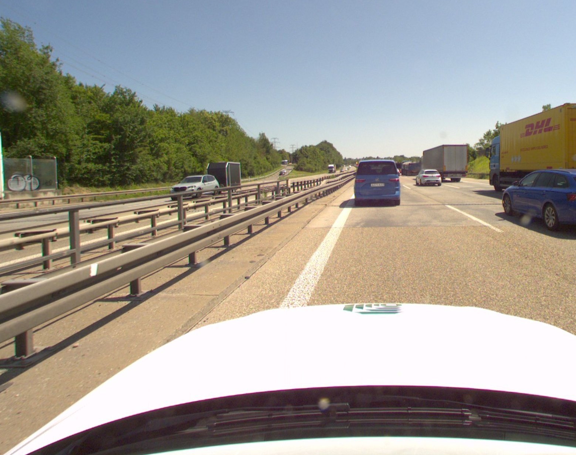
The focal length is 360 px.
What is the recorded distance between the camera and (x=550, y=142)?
42.8ft

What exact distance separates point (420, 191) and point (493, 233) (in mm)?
15486

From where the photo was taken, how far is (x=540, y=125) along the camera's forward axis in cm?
1385

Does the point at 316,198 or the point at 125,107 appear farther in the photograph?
the point at 125,107

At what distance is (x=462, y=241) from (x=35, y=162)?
63.8 ft

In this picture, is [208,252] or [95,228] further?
[95,228]

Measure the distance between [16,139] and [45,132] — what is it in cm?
1636

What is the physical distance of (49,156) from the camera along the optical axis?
1262 inches

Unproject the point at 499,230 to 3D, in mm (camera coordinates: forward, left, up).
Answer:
(7698, -4955, -138)

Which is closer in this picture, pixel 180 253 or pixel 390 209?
pixel 180 253

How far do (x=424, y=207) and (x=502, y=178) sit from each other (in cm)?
1016

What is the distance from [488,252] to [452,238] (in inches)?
50.9

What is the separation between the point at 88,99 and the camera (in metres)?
46.5

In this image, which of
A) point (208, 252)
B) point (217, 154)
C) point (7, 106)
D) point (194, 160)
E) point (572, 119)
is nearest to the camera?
point (208, 252)

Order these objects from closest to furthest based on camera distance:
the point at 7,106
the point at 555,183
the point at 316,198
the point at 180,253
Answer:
the point at 180,253 → the point at 555,183 → the point at 316,198 → the point at 7,106

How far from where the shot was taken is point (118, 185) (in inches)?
1749

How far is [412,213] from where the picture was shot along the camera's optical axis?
1109 centimetres

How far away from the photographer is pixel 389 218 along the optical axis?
1022cm

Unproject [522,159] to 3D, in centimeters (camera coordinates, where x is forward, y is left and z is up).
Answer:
(1595, -1192, 323)

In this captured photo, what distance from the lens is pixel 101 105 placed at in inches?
1667

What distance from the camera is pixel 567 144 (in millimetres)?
11819

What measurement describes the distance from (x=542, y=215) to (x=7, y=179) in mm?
20518

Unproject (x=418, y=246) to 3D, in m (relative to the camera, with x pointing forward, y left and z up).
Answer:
(6.51, -2.46, -0.39)
